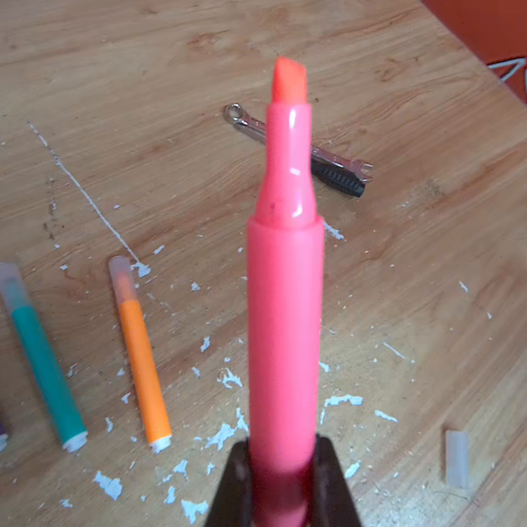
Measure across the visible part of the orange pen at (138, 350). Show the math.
Actual size ~ 13.5 cm
Edges: (116, 256), (162, 449)
Size in the image = sqrt((162 - 116)**2 + (449 - 256)**2) = 198 px
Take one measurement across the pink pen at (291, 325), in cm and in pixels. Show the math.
Actual size ~ 1.4 cm
Edges: (249, 325), (320, 325)
Size in the image = 320 - 249 = 71 px
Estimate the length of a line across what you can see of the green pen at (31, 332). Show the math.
Actual size ~ 13.5 cm
Edges: (2, 262), (79, 448)
Size in the image = sqrt((79 - 2)**2 + (448 - 262)**2) = 201 px
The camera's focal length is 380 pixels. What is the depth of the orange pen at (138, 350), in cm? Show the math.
Depth = focal length * actual size / size in the image = 380 * 13.5 / 198 = 25.9 cm
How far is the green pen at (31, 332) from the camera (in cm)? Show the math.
Depth = focal length * actual size / size in the image = 380 * 13.5 / 201 = 25.5 cm
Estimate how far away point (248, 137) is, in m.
0.388
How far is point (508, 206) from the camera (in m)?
0.427
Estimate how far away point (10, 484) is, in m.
0.229
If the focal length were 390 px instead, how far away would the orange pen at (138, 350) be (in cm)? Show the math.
Depth = focal length * actual size / size in the image = 390 * 13.5 / 198 = 26.6 cm
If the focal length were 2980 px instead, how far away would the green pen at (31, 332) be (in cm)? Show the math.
Depth = focal length * actual size / size in the image = 2980 * 13.5 / 201 = 200.1 cm
